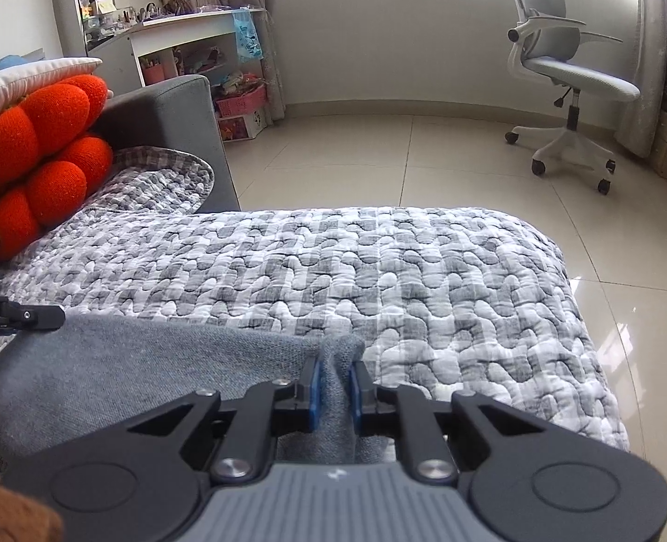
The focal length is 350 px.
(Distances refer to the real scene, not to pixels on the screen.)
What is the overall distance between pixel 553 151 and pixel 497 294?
4.532 ft

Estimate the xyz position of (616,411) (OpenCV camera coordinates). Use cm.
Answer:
(19.0, 9.1, 15.8)

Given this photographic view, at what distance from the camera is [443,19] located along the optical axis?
143.7 centimetres

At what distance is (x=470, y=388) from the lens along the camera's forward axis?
17.5 cm

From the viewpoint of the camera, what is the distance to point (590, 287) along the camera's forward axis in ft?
2.405

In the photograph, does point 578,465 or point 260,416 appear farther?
point 260,416

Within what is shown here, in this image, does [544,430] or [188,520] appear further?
[544,430]

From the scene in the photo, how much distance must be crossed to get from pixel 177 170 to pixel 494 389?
62.3 centimetres

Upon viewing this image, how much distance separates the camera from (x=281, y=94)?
1844 millimetres

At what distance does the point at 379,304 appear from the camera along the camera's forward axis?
0.762ft

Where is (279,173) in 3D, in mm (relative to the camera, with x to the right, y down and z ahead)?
(-228, -414, 1412)

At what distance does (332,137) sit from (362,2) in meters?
0.846

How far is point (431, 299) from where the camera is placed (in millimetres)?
229

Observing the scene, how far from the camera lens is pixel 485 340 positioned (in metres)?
0.199

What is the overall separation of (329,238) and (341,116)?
1842 mm

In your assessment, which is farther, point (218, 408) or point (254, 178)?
point (254, 178)

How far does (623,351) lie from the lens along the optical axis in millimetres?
574
